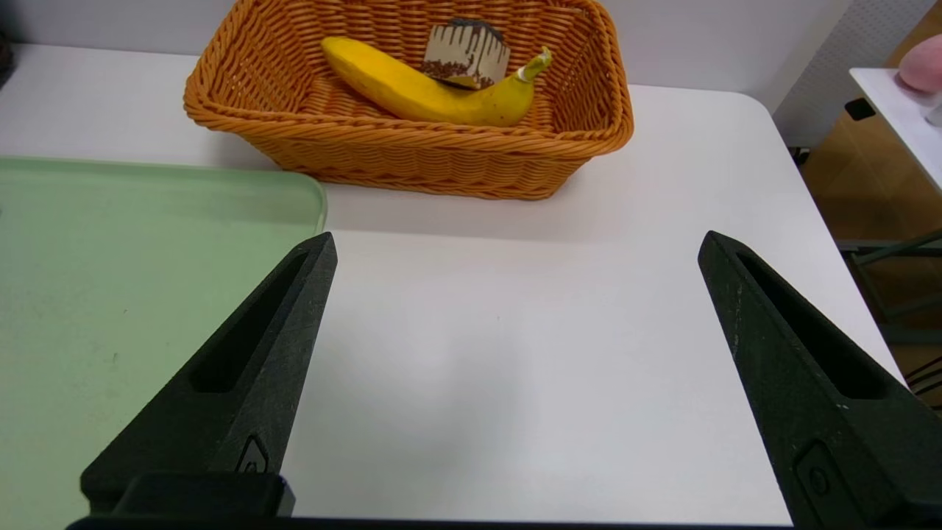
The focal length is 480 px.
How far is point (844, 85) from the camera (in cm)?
133.7
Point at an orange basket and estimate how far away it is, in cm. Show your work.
Position in the image: (412, 148)
Edges: (183, 100), (630, 100)
Span in the image = 630 − 183 = 447 px
Actual span ≈ 29.0 cm
Distance from the camera = focal length × actual span / span in the image = 480 × 29.0 / 447 = 31.1 cm
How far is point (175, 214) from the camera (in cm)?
35.1
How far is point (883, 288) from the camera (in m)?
1.42
